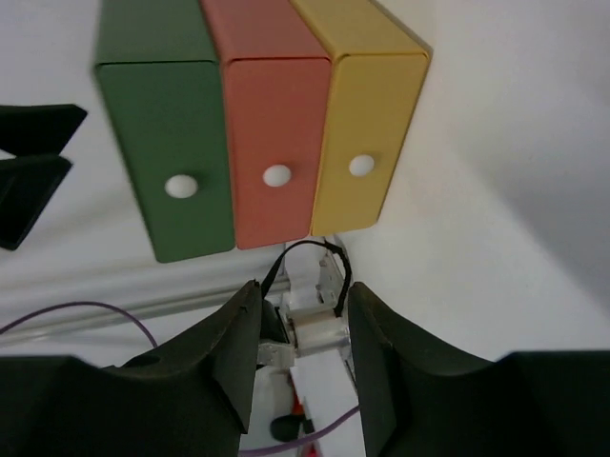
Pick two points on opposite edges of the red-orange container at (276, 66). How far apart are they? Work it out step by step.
Physical size ≈ 7.3 cm
Opposite edges: (227, 123), (325, 109)
Size in pixels = √((325 − 227)² + (123 − 109)²) = 99 px
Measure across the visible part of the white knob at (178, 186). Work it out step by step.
Physical size ≈ 2.4 cm
Opposite edges: (165, 186), (197, 186)
Size in pixels = 197 − 165 = 32 px
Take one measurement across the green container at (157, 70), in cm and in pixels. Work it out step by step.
Physical size ≈ 7.3 cm
Opposite edges: (115, 135), (223, 114)
Size in pixels = √((223 − 115)² + (135 − 114)²) = 110 px
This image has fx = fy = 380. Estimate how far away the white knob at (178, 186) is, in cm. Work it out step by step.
Depth = focal length × physical size ÷ size in pixels = 380 × 2.4 ÷ 32 = 28.5 cm
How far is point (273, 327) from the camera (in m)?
0.481
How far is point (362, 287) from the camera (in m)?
0.136
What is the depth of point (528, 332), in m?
0.226
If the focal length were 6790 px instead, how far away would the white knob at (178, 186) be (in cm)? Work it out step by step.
Depth = focal length × physical size ÷ size in pixels = 6790 × 2.4 ÷ 32 = 509.2 cm
